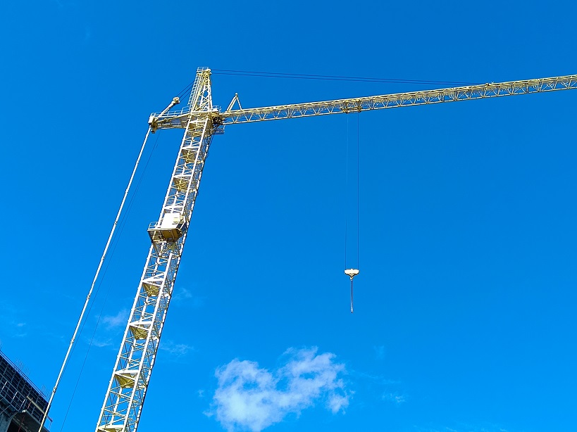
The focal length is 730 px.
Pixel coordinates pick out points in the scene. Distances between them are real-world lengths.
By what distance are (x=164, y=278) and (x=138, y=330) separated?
4.14m

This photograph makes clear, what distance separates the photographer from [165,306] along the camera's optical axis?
5092cm

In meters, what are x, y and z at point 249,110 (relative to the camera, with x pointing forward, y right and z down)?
(65.31, -3.48, -9.42)

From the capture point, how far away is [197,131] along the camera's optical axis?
6248 cm

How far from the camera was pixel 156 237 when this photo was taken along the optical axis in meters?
53.0

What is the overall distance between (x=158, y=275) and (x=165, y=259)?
1.33 metres

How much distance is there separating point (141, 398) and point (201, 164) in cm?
2065

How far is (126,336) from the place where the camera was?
49142mm

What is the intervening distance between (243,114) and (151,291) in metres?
20.8

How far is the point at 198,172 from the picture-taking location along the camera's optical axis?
59.1 metres

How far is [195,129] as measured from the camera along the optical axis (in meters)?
62.6

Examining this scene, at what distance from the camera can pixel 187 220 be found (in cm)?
5546

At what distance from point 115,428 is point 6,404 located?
8633 mm

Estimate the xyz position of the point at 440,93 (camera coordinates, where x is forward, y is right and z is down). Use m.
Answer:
(67.87, 14.41, -11.59)

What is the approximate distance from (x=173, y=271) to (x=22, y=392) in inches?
524

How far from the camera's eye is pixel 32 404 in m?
52.8

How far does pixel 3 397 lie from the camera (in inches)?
1925

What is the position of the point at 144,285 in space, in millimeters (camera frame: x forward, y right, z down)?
(51439, -10008, 4827)
